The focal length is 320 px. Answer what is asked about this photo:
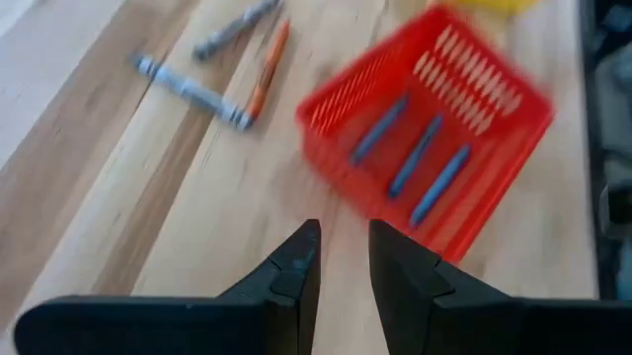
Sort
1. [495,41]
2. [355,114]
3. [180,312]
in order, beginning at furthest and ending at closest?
1. [495,41]
2. [355,114]
3. [180,312]

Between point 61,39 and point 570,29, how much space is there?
47.8cm

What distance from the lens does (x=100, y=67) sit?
202 mm

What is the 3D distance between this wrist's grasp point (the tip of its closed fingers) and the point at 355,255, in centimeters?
10.3

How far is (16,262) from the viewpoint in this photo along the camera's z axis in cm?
15.9

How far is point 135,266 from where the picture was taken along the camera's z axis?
172 millimetres

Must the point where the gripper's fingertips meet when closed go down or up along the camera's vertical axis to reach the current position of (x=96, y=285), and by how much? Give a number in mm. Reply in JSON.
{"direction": "down", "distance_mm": 36}

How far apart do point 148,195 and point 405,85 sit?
0.674 ft

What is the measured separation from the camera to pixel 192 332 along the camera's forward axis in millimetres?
35

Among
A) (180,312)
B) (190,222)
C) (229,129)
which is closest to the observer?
(180,312)

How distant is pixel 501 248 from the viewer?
23.8cm

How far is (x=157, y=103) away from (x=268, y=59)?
0.265 feet

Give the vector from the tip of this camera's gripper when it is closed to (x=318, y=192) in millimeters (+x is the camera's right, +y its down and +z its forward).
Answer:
(-10, -11, 105)

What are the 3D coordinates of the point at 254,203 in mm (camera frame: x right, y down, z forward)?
(-40, 15, 200)

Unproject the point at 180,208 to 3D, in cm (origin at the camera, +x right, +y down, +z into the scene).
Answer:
(-8.1, 1.7, 18.8)

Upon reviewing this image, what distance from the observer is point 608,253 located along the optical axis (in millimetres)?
256

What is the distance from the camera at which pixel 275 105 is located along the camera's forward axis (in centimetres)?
22.6

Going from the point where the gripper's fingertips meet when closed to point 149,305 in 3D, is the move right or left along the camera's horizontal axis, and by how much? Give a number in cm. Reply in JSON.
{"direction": "left", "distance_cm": 2.8}

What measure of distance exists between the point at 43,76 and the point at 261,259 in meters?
0.17

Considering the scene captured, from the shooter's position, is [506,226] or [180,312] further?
[506,226]

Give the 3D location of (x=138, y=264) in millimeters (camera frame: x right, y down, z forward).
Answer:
(-98, 46, 173)

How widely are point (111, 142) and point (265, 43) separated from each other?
127 millimetres

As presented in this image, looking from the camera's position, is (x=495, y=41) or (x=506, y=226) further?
(x=495, y=41)

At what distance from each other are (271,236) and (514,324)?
16.8 centimetres

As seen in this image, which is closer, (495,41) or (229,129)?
(229,129)

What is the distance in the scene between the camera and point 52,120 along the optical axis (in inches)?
7.26

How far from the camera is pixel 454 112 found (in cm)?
25.7
